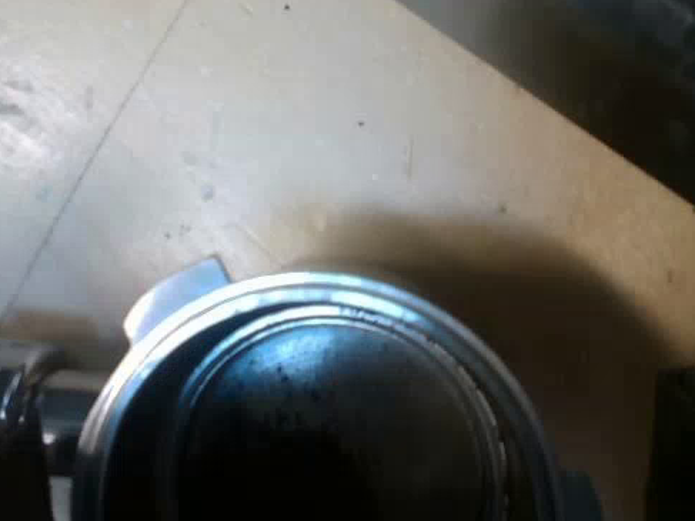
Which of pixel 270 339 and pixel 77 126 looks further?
pixel 77 126

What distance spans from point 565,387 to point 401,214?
0.121 ft

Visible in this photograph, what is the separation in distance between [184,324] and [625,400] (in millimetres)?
70

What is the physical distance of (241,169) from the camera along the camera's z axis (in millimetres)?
142

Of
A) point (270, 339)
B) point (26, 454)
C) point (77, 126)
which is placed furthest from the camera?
point (77, 126)

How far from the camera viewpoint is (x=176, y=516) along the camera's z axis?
0.400ft

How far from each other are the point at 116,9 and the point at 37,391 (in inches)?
2.48

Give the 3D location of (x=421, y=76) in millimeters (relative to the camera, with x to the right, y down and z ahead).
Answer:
(11, -29, 136)

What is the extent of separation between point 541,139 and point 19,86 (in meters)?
0.087

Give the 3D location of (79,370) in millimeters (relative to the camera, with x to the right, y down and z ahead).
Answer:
(-47, 19, 151)

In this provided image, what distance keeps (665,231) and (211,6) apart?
79 mm

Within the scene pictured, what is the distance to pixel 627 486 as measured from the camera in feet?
0.447

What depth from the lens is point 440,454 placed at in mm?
127

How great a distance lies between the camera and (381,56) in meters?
0.136

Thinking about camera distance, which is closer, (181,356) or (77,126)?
(181,356)

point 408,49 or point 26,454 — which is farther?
point 408,49

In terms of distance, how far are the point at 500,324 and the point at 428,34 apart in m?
0.046

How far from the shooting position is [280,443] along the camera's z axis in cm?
12.8

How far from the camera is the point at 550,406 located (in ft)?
0.450

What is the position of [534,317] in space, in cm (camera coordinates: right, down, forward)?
(2.9, 0.9, 13.6)

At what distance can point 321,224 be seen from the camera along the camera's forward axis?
0.462 ft

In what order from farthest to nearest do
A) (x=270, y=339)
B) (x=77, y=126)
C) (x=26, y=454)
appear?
(x=77, y=126), (x=270, y=339), (x=26, y=454)

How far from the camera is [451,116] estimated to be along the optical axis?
135 mm
